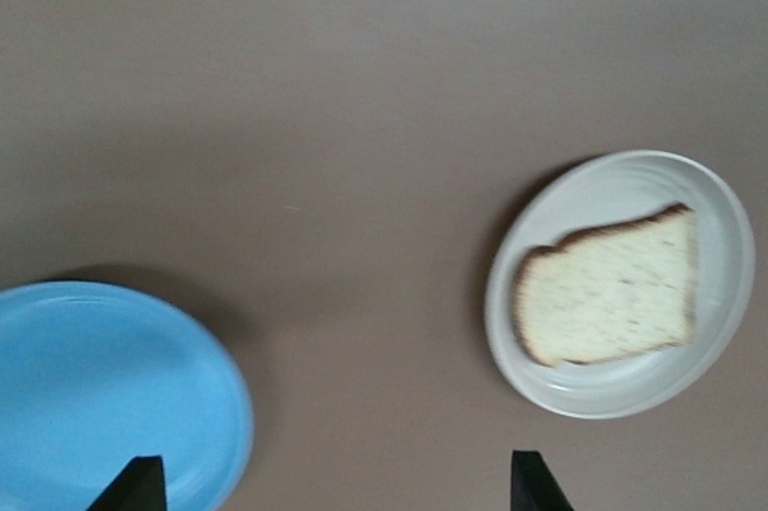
<question>Along the approach vector, what's the offset from the TCP to the slice at (604, 296) in metres? Roughly is fine. Leave out the unit.</question>
<answer>0.25</answer>
<question>Right or left: which way to slide the gripper toward the slice at (604, 296)?</question>
<answer>right</answer>
<question>By how much should the gripper move forward to bring its tips level with the blue plate at (47, 383) in metres? Roughly is fine. Leave out the unit.</question>
<answer>0.20</answer>
